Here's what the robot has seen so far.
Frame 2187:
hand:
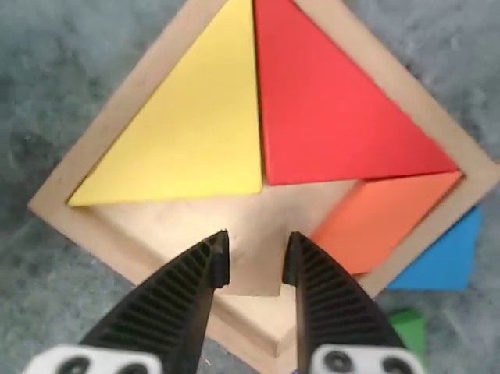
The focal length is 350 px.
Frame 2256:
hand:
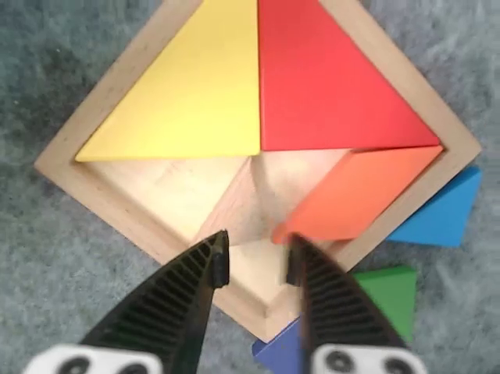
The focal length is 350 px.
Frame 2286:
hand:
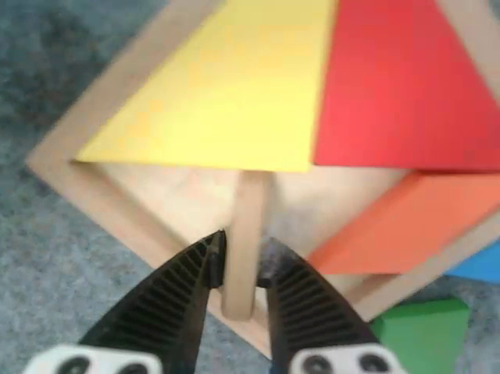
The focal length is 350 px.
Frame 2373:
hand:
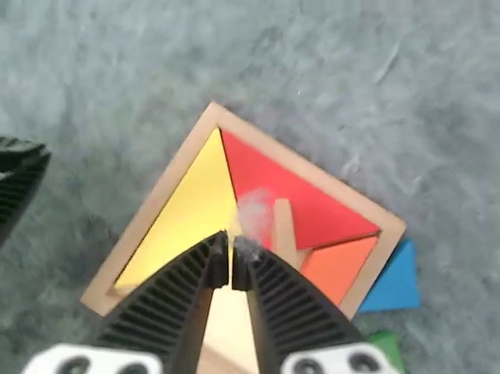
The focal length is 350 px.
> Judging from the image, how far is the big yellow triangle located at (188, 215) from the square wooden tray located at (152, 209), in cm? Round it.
roughly 2 centimetres
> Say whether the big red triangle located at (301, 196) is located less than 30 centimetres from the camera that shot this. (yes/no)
yes
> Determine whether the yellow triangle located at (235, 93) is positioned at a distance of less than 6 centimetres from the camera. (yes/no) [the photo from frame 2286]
no
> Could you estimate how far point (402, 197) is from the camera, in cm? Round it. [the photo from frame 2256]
14 centimetres from the camera.
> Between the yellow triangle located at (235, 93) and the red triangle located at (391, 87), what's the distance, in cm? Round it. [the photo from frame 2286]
The distance is about 4 centimetres.
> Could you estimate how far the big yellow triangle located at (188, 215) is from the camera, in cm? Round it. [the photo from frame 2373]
Roughly 18 centimetres.
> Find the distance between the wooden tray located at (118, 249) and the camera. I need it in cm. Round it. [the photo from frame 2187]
Somewhere near 13 centimetres.
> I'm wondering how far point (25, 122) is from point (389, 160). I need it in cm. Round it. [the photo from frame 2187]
I get 13 centimetres.
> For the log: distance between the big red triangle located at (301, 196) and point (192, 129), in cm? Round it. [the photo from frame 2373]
Around 7 centimetres.
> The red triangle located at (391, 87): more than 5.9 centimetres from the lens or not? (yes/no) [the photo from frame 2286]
yes
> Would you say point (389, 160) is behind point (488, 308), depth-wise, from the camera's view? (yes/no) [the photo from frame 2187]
no
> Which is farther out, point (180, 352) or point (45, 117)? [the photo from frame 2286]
Point (45, 117) is the more distant one.
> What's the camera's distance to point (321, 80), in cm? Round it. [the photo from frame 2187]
Point (321, 80) sits about 12 centimetres away.
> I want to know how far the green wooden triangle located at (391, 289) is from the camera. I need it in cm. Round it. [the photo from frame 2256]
Roughly 15 centimetres.
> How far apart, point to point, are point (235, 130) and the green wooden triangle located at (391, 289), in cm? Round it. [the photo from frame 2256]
That's roughly 10 centimetres.
